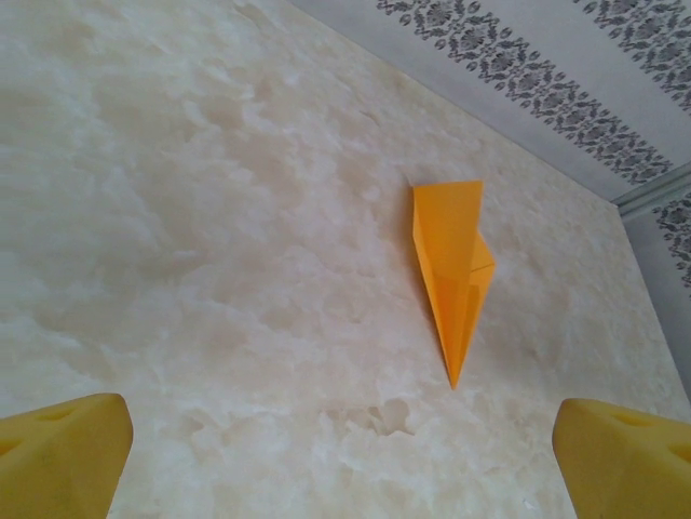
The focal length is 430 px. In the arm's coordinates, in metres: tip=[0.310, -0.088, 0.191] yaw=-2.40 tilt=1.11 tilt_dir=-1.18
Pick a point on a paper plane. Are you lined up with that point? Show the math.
Paper plane: at (454, 271)
Going straight down, the gripper lands at: (144, 472)
Offset right in the picture ≈ 0.218 m
Offset up in the picture ≈ 0.174 m
Picture right, in the arm's axes = (cos(yaw), sin(yaw)) = (cos(-2.40), sin(-2.40)) = (-0.737, -0.675)
Picture up, in the arm's axes = (-sin(yaw), cos(yaw)) = (0.675, -0.737)
Move = offset right × picture right + offset up × picture up = 0.218 × (-0.737, -0.675) + 0.174 × (0.675, -0.737) = (-0.043, -0.275) m
Goal = tip + move = (0.310, -0.088) + (-0.043, -0.275) = (0.267, -0.363) m
Length of the move = √((-0.043)² + (-0.275)²) = 0.278 m
Lined up (within 0.02 m)? 0.278 ≥ 0.02, so no
